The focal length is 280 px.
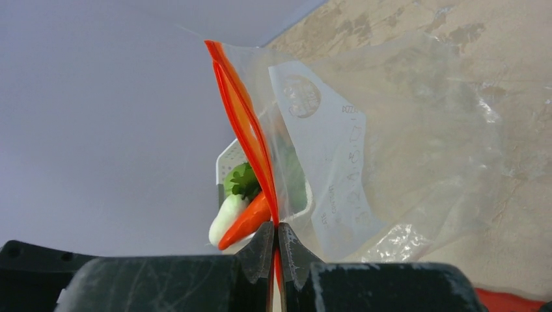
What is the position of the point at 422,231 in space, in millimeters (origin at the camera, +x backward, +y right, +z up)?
(-328, 165, -84)

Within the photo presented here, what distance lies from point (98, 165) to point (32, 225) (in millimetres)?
160

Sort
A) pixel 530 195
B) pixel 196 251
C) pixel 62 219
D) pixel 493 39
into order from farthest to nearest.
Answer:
1. pixel 196 251
2. pixel 62 219
3. pixel 493 39
4. pixel 530 195

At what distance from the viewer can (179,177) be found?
28.33 inches

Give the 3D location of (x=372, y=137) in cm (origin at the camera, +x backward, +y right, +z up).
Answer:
(-41.0, 13.3, 3.2)

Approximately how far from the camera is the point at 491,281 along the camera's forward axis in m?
0.27

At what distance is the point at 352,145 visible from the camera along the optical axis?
0.42 meters

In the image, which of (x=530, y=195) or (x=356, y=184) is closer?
(x=530, y=195)

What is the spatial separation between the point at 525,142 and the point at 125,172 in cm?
70.6

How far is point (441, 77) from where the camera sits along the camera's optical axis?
34.0cm

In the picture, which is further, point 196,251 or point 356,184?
point 196,251

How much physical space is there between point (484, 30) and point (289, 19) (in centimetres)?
43.4

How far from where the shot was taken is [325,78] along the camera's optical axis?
0.52m

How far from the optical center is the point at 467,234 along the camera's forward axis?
29.0 cm

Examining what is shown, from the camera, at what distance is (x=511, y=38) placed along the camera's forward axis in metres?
0.29

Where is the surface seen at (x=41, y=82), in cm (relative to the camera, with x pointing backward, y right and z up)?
(-57.0, -48.9, 15.8)

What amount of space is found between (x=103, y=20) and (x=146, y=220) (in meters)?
0.47

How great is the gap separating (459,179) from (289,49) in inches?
18.19

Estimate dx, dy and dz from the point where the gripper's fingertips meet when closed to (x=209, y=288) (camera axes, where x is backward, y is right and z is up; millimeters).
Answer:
(114, -6, 21)

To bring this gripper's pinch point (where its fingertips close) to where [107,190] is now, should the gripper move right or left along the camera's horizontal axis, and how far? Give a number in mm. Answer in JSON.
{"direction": "left", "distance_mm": 385}

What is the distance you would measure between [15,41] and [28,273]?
23.10 inches

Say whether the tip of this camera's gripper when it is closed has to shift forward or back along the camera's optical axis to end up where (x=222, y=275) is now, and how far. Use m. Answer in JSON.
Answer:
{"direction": "back", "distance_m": 0.108}

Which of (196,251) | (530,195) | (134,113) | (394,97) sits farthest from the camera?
(196,251)

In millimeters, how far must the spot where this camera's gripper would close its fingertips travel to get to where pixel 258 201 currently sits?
315

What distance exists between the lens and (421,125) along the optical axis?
1.151 ft

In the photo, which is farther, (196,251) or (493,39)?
(196,251)

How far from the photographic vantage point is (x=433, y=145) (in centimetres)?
33.4
